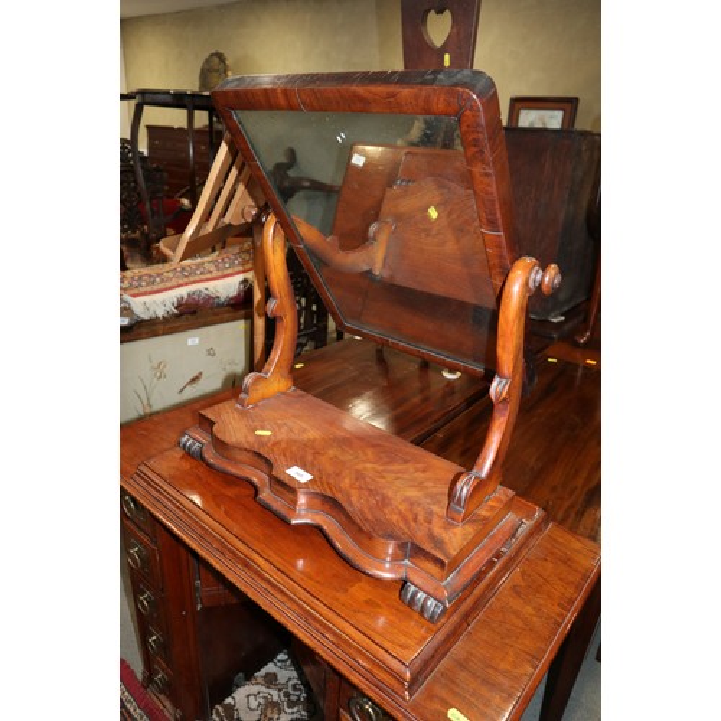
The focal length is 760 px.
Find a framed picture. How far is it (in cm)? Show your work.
Position in the image: (541, 113)
Edge pixels: (508, 113), (574, 113)
Size in pixels = 574 − 508 = 66 px
True size ≈ 30.9 cm
Depth = focal length × true size ÷ size in pixels = 760 × 30.9 ÷ 66 = 355.8 cm
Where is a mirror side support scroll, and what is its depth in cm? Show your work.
Position in the image: (503, 388)
Edge pixels: (463, 521), (532, 258)
Size in pixels = √((532 − 463)² + (521 − 258)²) = 272 px
True size ≈ 33.3 cm
Depth = focal length × true size ÷ size in pixels = 760 × 33.3 ÷ 272 = 93.0 cm
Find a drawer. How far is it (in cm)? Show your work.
Position in the image: (142, 555)
Edge pixels: (124, 522), (159, 589)
Size in pixels = √((159 − 124)² + (589 − 522)²) = 76 px
True size ≈ 12.7 cm
Depth = focal length × true size ÷ size in pixels = 760 × 12.7 ÷ 76 = 127.0 cm
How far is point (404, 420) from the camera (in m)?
1.39
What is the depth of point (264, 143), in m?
1.02
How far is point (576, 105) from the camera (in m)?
3.38
